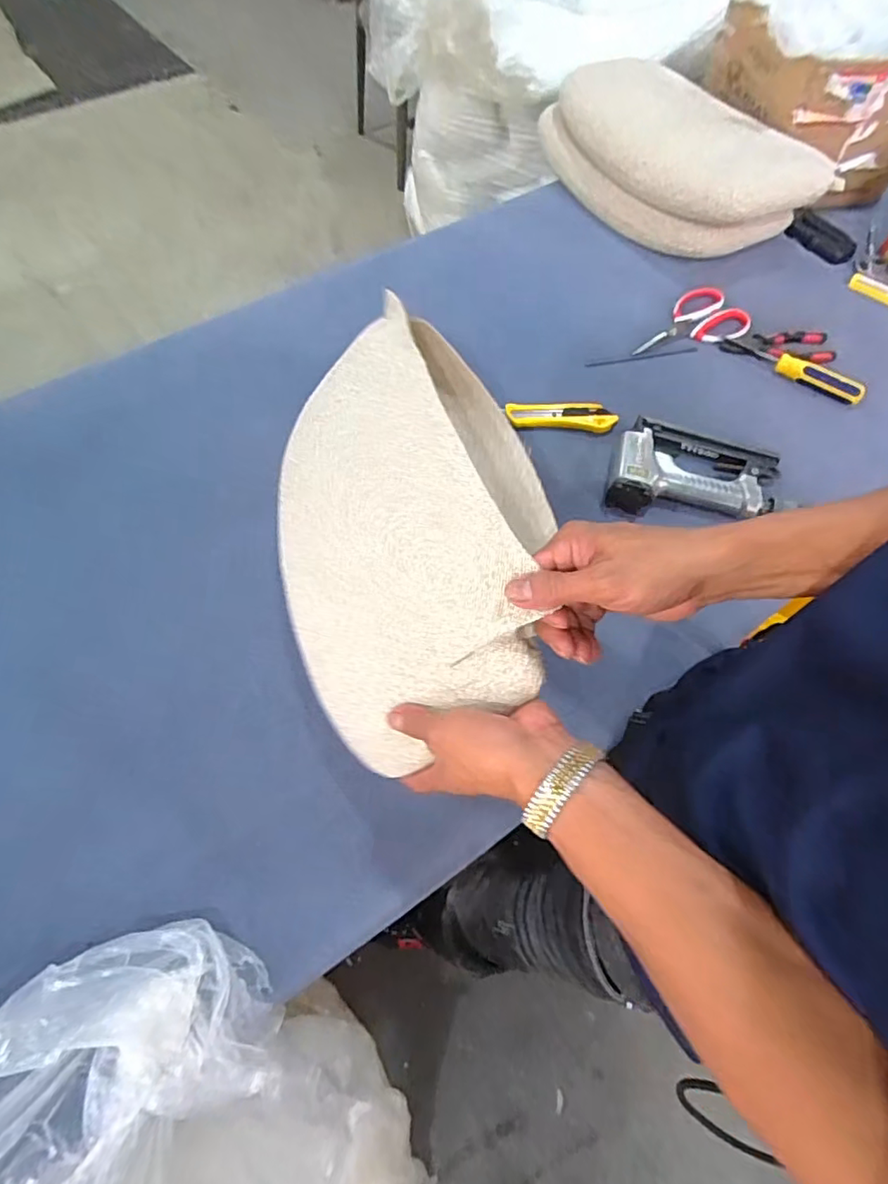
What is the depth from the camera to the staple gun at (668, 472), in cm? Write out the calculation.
Edges: (610, 465), (776, 500)
Physical size across the view ~ 20.1 cm
Size in the image = sqrt((776 - 610)**2 + (500 - 465)**2) = 170 px
Focal length ~ 560 px
Depth = focal length * physical size / size in the image = 560 * 20.1 / 170 = 66.2 cm
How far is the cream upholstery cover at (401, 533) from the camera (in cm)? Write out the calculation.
Edges: (389, 291), (389, 778)
Physical size across the view ~ 45.2 cm
Size in the image = 778 - 291 = 487 px
Depth = focal length * physical size / size in the image = 560 * 45.2 / 487 = 52.0 cm
